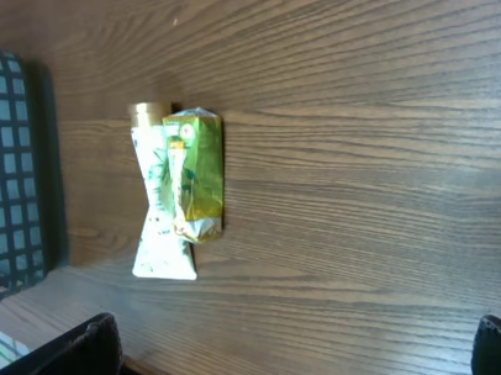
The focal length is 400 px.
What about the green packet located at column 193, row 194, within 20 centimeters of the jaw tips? no
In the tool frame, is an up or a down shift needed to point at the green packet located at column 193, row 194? down
